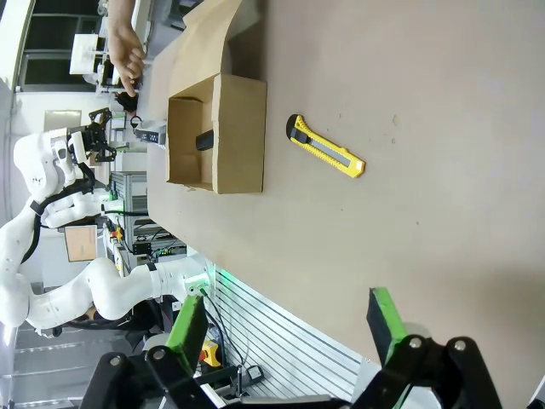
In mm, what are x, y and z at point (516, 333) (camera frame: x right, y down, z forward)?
(224, 114, 204)

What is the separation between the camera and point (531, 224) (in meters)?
0.196

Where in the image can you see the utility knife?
(325, 151)

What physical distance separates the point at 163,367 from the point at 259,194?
0.428m

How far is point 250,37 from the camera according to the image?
500 millimetres

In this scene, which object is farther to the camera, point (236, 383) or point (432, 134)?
point (236, 383)

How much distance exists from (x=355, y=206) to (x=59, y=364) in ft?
14.404

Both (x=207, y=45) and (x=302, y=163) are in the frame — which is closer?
(x=302, y=163)

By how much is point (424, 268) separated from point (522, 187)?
130mm

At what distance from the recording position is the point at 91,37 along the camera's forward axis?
11.362 ft

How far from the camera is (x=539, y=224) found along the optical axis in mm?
190

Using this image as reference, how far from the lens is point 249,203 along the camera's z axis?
53.4 cm

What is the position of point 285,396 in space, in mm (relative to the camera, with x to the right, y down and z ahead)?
(34, 509, 735)

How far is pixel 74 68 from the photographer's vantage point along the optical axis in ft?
11.465

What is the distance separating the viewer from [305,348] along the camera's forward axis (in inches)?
25.78

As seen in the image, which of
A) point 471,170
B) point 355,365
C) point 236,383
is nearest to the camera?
point 471,170

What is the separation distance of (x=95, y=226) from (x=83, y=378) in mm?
2025

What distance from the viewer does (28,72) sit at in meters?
3.905
